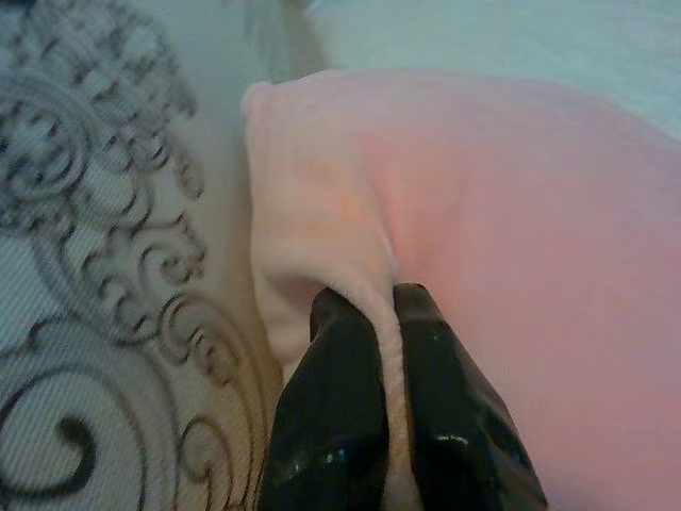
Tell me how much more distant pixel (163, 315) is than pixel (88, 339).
About 2.1 centimetres
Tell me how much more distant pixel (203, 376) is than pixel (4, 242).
About 2.7 centimetres
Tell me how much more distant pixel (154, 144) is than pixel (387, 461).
About 8.9 centimetres
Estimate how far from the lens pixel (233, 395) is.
About 12.7 centimetres
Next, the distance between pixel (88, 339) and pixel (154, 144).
About 7.9 centimetres
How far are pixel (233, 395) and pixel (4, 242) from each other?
About 6.9 centimetres
